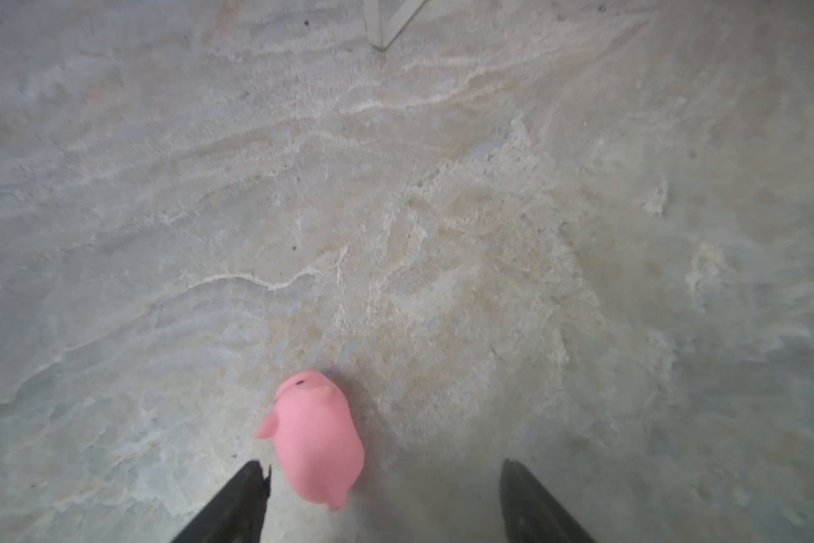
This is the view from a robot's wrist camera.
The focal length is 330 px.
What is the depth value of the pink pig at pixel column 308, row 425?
Roughly 11.8 cm.
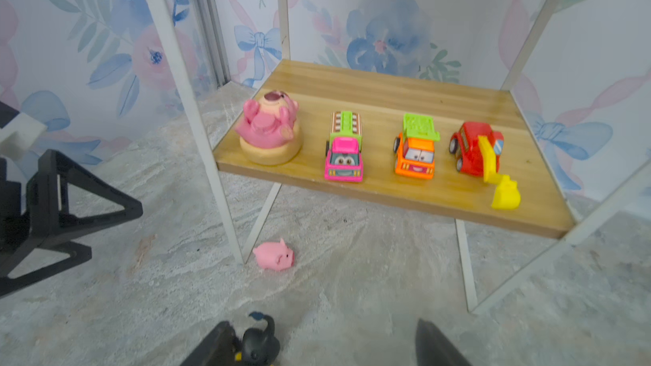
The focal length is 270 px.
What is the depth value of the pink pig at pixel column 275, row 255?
Roughly 32.1 cm.
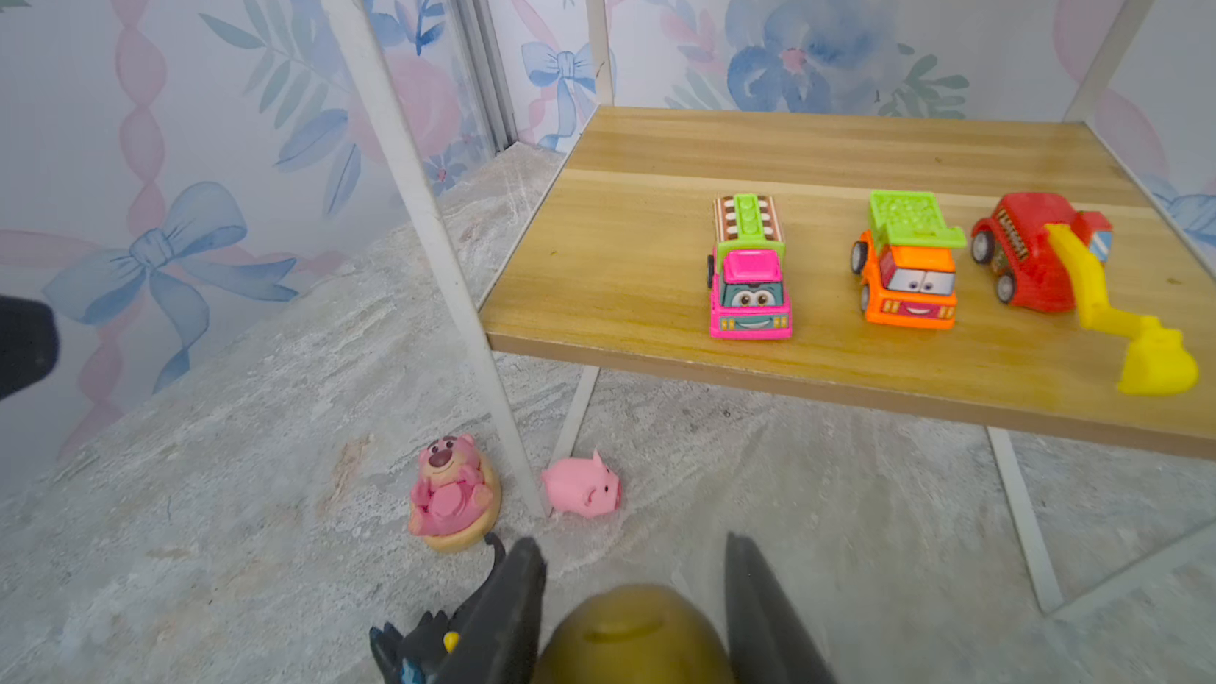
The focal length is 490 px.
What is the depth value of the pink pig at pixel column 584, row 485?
Roughly 29.8 cm.
